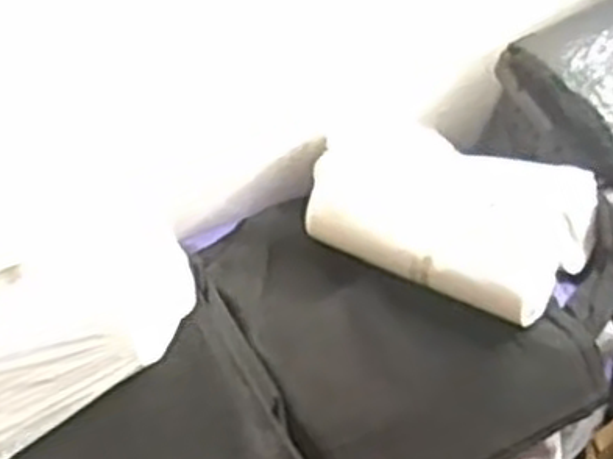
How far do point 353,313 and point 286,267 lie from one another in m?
0.081

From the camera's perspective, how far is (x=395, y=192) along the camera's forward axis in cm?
114.5

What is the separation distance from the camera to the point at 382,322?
108.4cm

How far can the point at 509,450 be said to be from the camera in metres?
1.056

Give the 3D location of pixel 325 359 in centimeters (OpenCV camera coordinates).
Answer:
(1.8, 12.8, 105.6)

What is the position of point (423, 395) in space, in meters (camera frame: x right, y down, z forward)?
(0.115, 0.164, 1.057)

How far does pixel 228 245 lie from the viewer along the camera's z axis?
107.8cm

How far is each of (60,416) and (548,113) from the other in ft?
2.041

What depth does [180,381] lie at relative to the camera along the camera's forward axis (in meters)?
0.933

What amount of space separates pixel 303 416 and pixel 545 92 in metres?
0.447

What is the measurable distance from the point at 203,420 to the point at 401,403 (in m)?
0.228

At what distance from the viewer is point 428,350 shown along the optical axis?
3.525ft

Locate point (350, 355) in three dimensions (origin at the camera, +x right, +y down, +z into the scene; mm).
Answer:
(43, 124, 1063)

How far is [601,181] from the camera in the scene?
112.3 centimetres

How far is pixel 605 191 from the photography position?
3.659 ft

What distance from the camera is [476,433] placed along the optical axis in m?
1.057

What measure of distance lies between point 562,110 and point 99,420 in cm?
59.4

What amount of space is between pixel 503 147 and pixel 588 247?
0.202 meters
